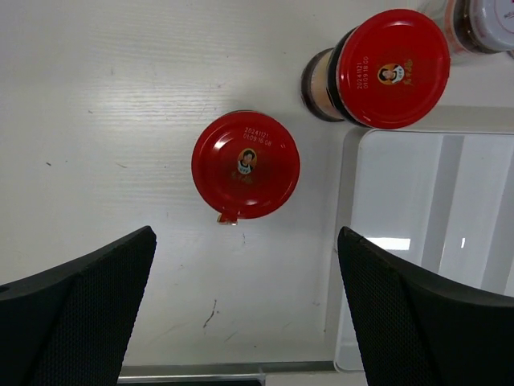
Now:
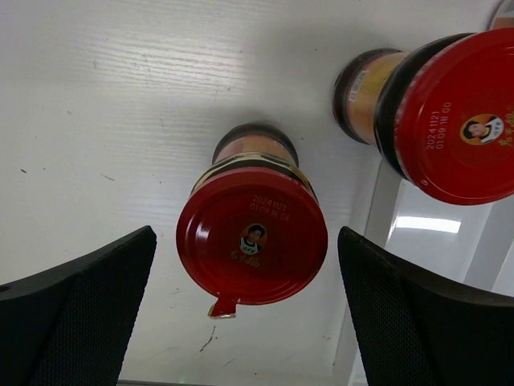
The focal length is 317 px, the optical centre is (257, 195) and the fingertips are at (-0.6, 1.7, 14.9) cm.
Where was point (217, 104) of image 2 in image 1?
[210, 98]
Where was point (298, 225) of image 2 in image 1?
[277, 149]
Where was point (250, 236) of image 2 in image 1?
[245, 159]
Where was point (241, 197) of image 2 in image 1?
[236, 129]
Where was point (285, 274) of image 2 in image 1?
[270, 190]
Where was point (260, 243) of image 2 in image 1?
[252, 164]
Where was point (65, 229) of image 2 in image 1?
[83, 215]
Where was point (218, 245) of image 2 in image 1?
[221, 169]
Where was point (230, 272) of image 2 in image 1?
[232, 189]
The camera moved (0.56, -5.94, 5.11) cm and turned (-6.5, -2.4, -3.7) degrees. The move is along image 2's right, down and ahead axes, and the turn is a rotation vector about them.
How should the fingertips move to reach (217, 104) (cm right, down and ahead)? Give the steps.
In image 1: (210, 98)
Lens distortion: small
Without the rotation = (210, 98) rotated by (6.5, 2.4, 3.7) degrees = (230, 55)
Parallax in y = 55 - 104 = -49 px
Pixels from centre = 55 - 195 = -140 px
Depth = (focal length * move down - pixels from centre * move ahead) / parallax = (317 * (-5.94) - (-140) * 5.11) / (-49) = (-1882.98 - (-715.4)) / (-49) = -1167.58 / (-49) = 23.8 cm
Right of the camera = (x - centre x) * depth / focal length = (217 - 257) * 23.8 / 317 = -3.0 cm
Down from the camera = (y - centre y) * depth / focal length = (104 - 195) * 23.8 / 317 = -6.8 cm
From the fingertips = (right, down, depth) - fingertips = (-3.0, -6.8, 23.8) - (-0.6, 1.7, 14.9) = (-2.4, -8.5, 8.9) cm
If I closed now, would that point be between the fingertips? no
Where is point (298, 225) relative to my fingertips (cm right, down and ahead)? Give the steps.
In image 1: (277, 149)
Lens distortion: small
Without the rotation = (277, 149) rotated by (6.5, 2.4, 3.7) degrees = (295, 113)
Parallax in y = 113 - 225 = -112 px
Pixels from centre = 113 - 195 = -82 px
Depth = (focal length * move down - pixels from centre * move ahead) / parallax = (317 * (-5.94) - (-82) * 5.11) / (-112) = (-1882.98 - (-419.02)) / (-112) = -1463.96 / (-112) = 13.1 cm
Right of the camera = (x - centre x) * depth / focal length = (298 - 257) * 13.1 / 317 = 1.7 cm
Down from the camera = (y - centre y) * depth / focal length = (225 - 195) * 13.1 / 317 = 1.2 cm
From the fingertips = (right, down, depth) - fingertips = (1.7, 1.2, 13.1) - (-0.6, 1.7, 14.9) = (2.3, -0.5, -1.8) cm
If I closed now, would that point be between the fingertips? maybe
